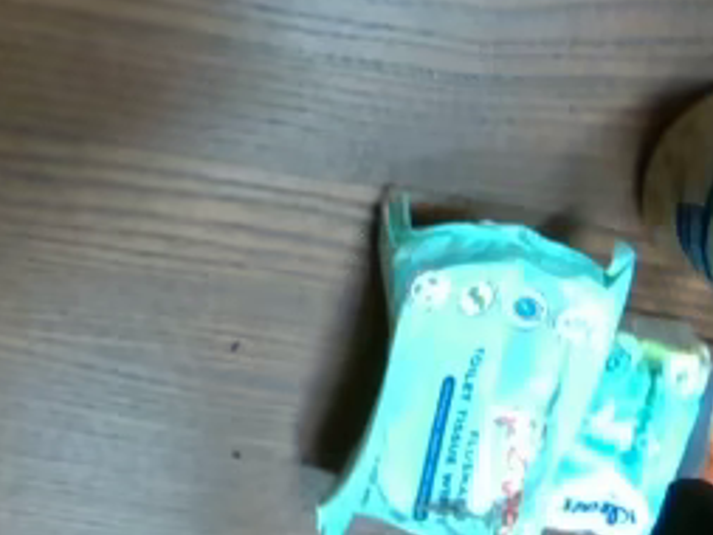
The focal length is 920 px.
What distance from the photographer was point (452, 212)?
31.0 centimetres

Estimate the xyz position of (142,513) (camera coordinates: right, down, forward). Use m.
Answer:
(-0.078, 0.089, 0.330)

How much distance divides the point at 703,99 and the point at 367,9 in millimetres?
115

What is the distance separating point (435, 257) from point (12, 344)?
0.141 metres

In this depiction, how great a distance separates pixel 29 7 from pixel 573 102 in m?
0.173

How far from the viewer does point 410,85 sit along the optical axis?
11.44 inches

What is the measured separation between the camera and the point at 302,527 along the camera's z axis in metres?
0.346

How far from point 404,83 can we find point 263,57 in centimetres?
4.5

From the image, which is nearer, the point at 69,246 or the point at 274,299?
the point at 69,246

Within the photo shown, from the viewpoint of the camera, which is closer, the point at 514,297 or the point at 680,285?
the point at 514,297

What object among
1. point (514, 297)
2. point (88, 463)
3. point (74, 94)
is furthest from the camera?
point (88, 463)

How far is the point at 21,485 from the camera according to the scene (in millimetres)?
316

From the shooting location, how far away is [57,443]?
31.3 centimetres

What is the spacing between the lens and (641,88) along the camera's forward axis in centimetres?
30.7

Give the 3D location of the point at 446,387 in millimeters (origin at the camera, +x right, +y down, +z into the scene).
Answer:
(27, 37, 297)

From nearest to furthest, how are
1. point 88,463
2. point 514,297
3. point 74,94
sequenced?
1. point 74,94
2. point 514,297
3. point 88,463

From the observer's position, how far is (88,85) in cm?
26.9

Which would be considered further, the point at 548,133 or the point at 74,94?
the point at 548,133

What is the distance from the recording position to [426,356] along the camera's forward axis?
293mm

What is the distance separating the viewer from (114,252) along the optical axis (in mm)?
291

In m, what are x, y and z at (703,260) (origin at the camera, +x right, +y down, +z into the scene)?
(0.101, -0.003, 0.291)

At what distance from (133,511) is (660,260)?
204 millimetres

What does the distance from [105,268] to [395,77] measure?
0.366 feet
